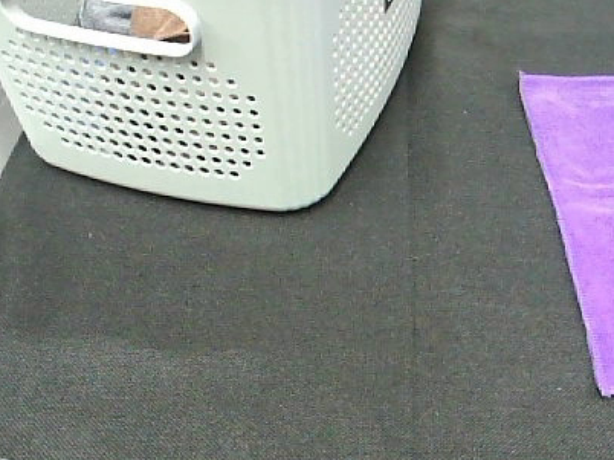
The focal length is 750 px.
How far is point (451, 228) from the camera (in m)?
0.532
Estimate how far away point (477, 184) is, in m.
0.563
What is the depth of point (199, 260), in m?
0.507
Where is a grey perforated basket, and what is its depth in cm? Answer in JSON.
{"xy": [200, 89], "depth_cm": 45.5}
